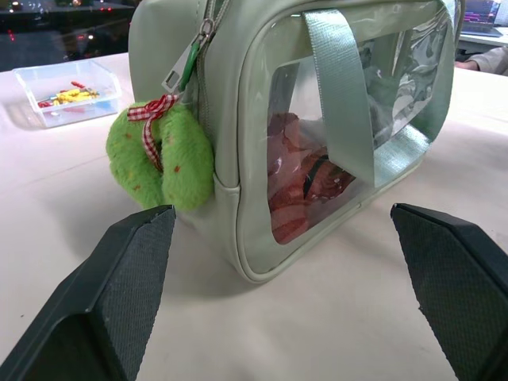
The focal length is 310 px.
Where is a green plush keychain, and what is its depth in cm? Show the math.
Location: (157, 146)
Edge pixels: (128, 108), (194, 207)
Span in pixels = sqrt((194 - 128)^2 + (207 - 108)^2) = 119 px
Physical span: about 5.7 cm
Distance = focal length * physical span / span in pixels = 310 * 5.7 / 119 = 14.8 cm
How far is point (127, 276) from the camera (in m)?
0.067
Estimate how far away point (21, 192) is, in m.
0.266
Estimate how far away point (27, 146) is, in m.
0.336
